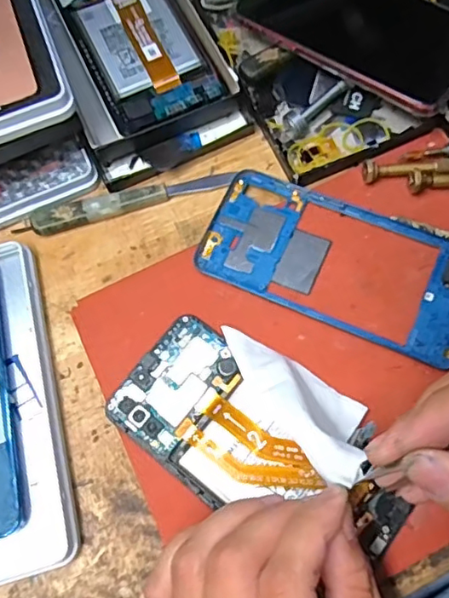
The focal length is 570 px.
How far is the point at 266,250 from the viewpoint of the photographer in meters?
0.33

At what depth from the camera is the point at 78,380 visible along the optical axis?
322 millimetres

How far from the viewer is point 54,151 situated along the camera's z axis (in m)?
0.35

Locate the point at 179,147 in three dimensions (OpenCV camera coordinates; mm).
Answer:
(-28, -95, 357)

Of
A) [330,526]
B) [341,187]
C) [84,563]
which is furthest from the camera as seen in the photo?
[341,187]

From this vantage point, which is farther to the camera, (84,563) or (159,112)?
(159,112)

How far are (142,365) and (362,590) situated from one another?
153mm

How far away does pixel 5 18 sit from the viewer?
325 mm

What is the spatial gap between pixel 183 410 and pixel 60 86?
18.3 cm

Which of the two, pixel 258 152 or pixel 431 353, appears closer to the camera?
pixel 431 353

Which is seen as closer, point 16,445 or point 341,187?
point 16,445

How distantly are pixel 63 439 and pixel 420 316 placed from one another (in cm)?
20.5

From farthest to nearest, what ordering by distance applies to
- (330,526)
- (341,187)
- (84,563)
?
(341,187)
(84,563)
(330,526)

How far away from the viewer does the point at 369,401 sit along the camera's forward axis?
0.974 feet

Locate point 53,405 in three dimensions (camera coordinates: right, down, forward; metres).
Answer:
(-0.092, 0.058, 0.309)

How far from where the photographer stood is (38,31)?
31.9 centimetres

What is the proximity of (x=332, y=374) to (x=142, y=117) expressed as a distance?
0.625 ft

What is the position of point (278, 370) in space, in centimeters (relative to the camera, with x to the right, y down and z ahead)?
(2.7, 3.7, 28.9)

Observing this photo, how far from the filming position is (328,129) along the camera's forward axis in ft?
1.19

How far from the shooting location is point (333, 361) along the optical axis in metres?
0.31

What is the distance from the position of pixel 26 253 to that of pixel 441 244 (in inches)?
9.58

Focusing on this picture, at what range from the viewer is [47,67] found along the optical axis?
30.8cm

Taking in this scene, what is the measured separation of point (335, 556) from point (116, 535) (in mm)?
120
